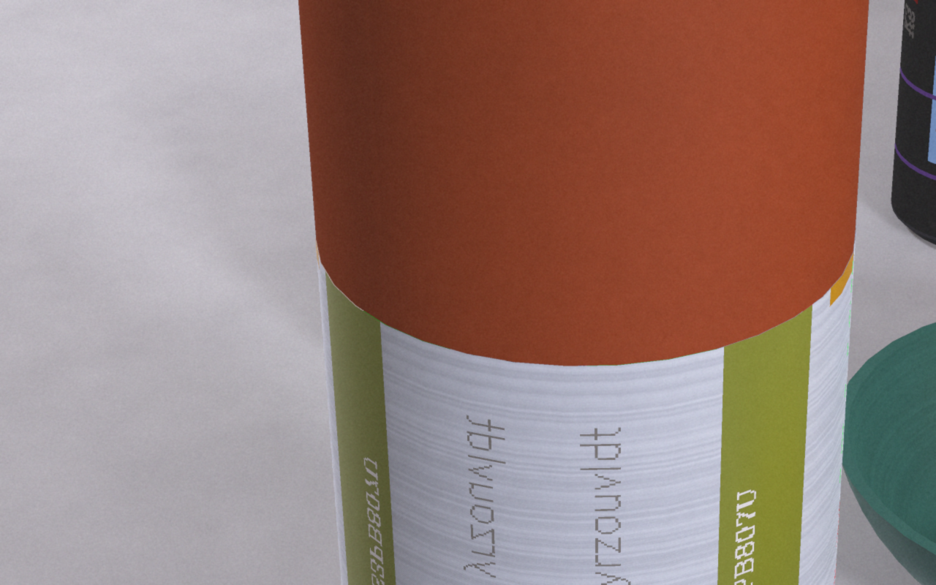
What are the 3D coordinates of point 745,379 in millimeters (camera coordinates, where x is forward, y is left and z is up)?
(353, -42, -13)

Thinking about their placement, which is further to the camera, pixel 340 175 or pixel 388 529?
pixel 388 529

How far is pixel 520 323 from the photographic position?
342 millimetres

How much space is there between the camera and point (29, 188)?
734mm

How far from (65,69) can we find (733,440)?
49.8cm

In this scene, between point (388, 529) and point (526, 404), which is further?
point (388, 529)

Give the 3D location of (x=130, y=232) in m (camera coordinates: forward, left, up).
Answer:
(0.707, 0.102, 0.018)

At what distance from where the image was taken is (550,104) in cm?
32.3

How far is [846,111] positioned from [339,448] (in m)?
0.102

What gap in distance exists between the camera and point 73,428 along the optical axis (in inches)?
24.23

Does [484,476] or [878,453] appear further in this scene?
[878,453]

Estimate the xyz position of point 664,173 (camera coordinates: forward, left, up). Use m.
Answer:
(0.329, -0.028, 0.017)

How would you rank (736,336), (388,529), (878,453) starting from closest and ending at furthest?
(736,336) < (388,529) < (878,453)

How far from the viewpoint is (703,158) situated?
1.082ft

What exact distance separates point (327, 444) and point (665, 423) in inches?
10.37

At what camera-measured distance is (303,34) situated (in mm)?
354

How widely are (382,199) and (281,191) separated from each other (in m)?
0.386

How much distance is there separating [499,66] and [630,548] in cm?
8.4

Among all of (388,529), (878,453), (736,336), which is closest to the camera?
(736,336)

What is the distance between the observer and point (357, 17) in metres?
0.332

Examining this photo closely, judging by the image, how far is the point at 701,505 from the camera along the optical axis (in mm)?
361

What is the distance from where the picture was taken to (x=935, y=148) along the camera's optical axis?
66.5 centimetres
